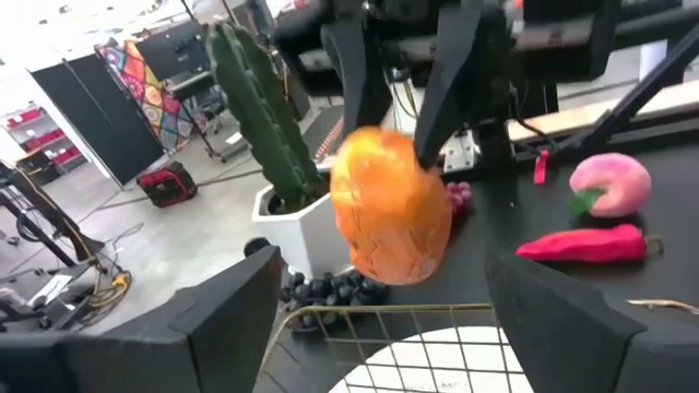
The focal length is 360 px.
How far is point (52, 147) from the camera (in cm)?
496.3
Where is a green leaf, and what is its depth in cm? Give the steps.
Location: (585, 198)
Opposite edges: (572, 213), (593, 189)
Apparent span = √((593 - 572)² + (213 - 189)²) = 32 px
Physical span ≈ 3.8 cm
Distance = focal length × physical span / apparent span = 360 × 3.8 / 32 = 42.8 cm
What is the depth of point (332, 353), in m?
0.412
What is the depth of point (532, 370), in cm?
8.3
